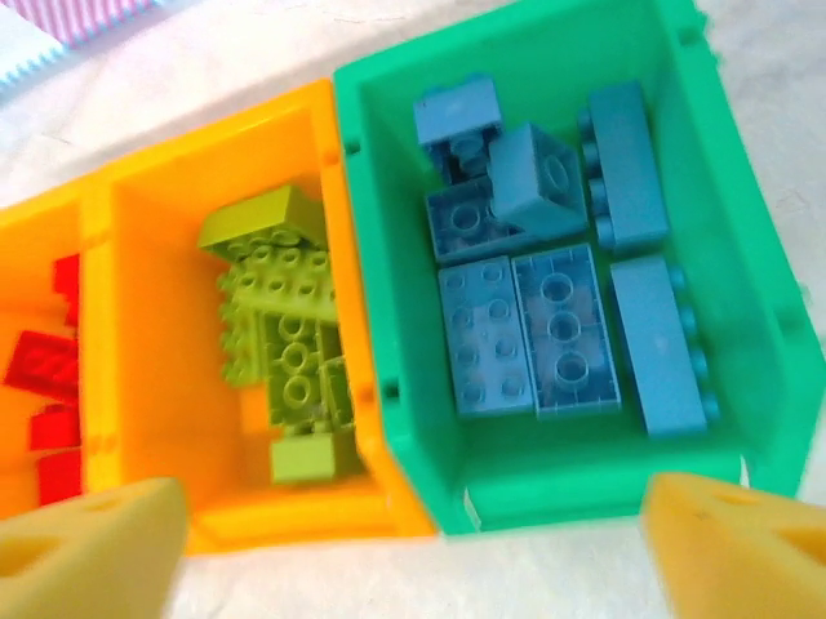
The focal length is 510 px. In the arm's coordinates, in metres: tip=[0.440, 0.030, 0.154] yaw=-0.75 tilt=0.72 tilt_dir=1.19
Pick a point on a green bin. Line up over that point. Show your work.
Green bin: at (387, 386)
Going straight down, the gripper lands at: (500, 456)
Offset right in the image ≈ -0.029 m
Offset up in the image ≈ 0.025 m
Image right, in the arm's axes = (cos(yaw), sin(yaw)) = (cos(-0.75), sin(-0.75)) = (0.732, -0.682)
Image up, in the arm's axes = (-sin(yaw), cos(yaw)) = (0.682, 0.732)
Move = offset right · image right + offset up · image up = -0.029 · (0.732, -0.682) + 0.025 · (0.682, 0.732) = (-0.004, 0.038) m
Target = tip + move = (0.440, 0.030) + (-0.004, 0.038) = (0.436, 0.068) m
Length of the move = √((-0.004)² + 0.038²) = 0.038 m
Lined up before moving (within 0.02 m)? 0.038 ≥ 0.02, so no
